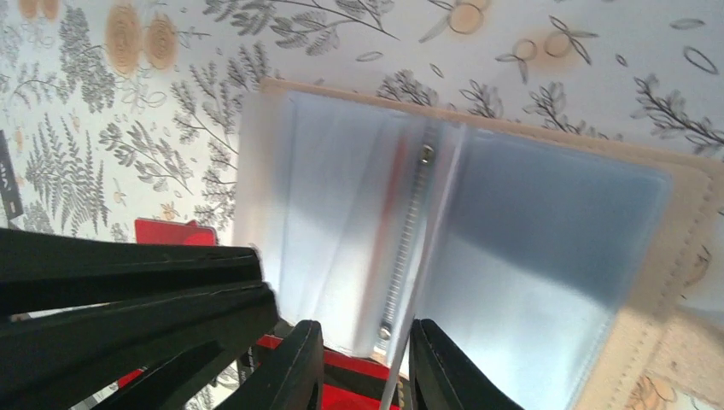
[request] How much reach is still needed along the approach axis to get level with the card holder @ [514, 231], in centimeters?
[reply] 3.1 cm
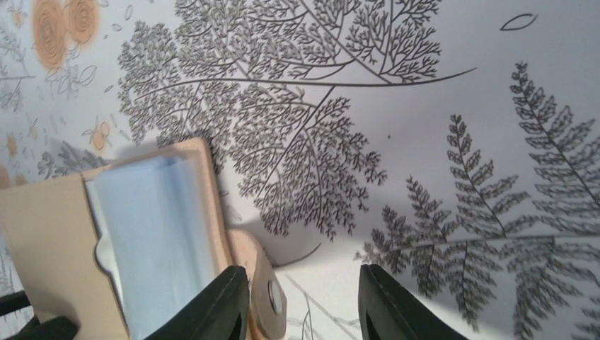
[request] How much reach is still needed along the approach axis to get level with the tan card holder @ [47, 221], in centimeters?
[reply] 6.8 cm
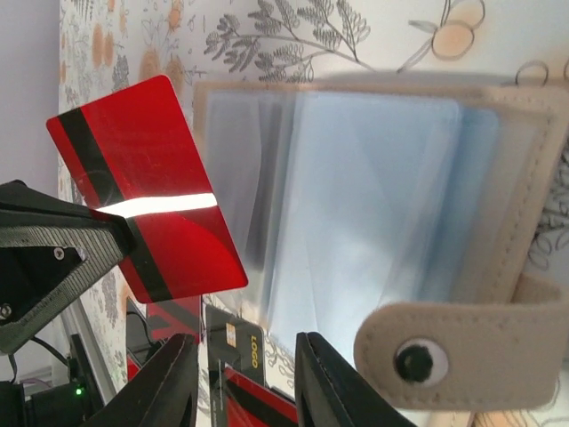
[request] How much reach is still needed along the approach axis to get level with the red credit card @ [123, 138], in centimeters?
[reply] 6.2 cm
